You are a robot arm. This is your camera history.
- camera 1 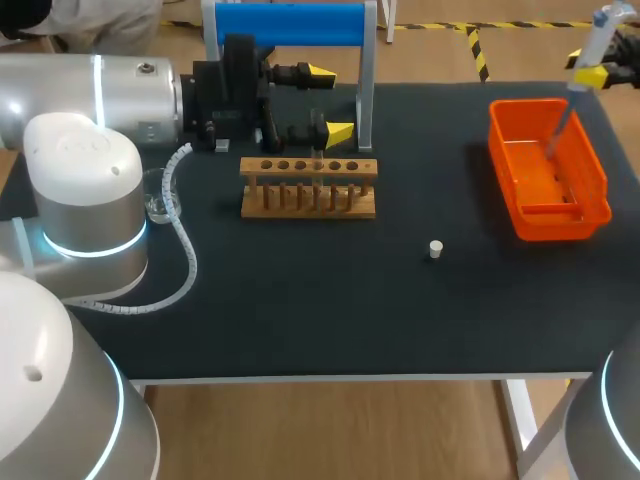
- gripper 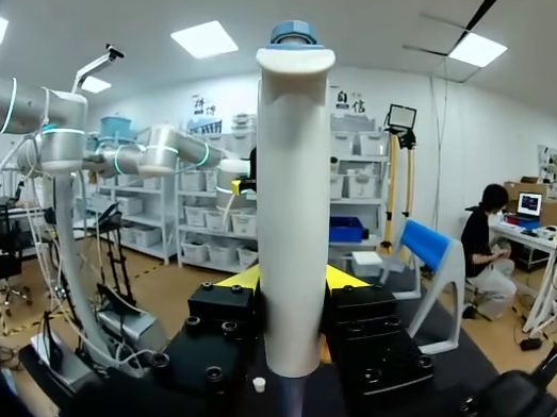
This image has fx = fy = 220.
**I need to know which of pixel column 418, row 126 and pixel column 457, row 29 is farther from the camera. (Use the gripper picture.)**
Pixel column 418, row 126.

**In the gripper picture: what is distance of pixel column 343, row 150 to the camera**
Around 2.09 metres.

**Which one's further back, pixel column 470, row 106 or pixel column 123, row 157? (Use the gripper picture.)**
Pixel column 470, row 106.

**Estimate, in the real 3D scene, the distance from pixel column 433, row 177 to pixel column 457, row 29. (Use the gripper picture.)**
Around 1.82 metres.

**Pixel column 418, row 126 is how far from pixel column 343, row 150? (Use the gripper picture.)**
Around 1.21 metres.

